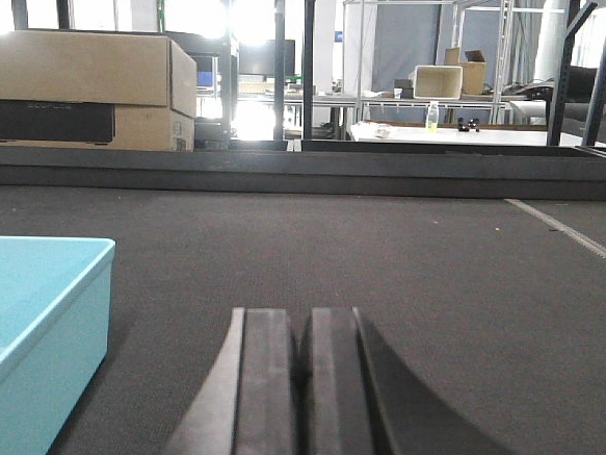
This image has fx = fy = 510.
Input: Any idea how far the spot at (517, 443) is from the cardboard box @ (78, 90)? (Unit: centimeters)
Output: 90.7 centimeters.
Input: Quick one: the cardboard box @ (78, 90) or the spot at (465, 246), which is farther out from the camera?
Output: The cardboard box @ (78, 90).
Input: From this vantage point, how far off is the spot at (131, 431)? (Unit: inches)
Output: 13.7 inches.
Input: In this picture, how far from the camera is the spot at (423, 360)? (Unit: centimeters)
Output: 44.6 centimeters.
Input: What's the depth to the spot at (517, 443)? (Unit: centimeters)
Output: 35.6 centimeters.
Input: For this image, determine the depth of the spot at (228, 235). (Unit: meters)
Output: 0.736 meters.
